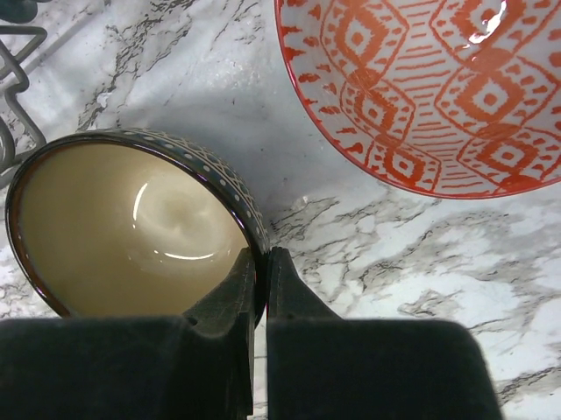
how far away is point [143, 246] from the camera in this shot Estimated at 0.186 meters.
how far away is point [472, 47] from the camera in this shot Estimated at 0.131 meters.
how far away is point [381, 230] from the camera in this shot Estimated at 0.183 meters.
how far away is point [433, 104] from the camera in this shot Estimated at 0.137 meters.
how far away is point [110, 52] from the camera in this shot Estimated at 0.164 meters.
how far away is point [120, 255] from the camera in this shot Estimated at 0.180 meters.
